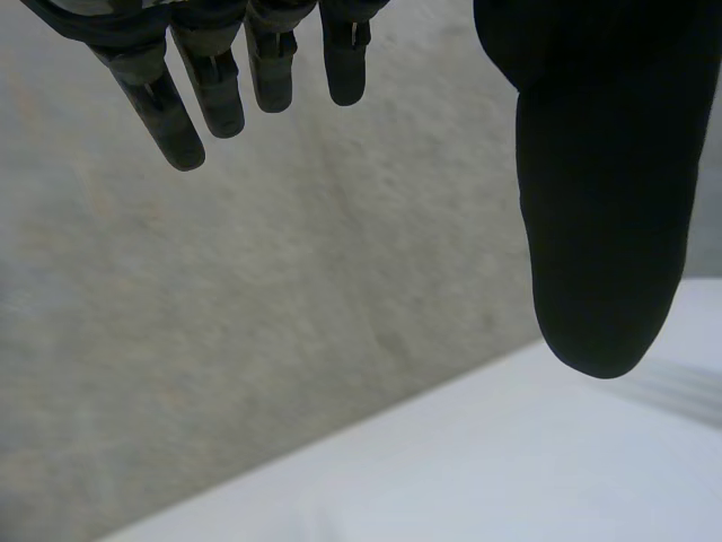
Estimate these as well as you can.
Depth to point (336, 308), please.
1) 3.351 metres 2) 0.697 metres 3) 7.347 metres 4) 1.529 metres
2) 0.697 metres
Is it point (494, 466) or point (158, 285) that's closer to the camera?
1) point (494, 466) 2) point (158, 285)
1) point (494, 466)
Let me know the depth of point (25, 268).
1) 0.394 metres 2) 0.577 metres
2) 0.577 metres
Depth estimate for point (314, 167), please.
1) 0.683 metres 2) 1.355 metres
1) 0.683 metres
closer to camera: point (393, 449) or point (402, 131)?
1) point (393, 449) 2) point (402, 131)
1) point (393, 449)
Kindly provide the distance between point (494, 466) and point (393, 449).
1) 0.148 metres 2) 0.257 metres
1) 0.148 metres
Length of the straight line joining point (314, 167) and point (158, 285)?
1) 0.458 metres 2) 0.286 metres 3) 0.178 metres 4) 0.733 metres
2) 0.286 metres
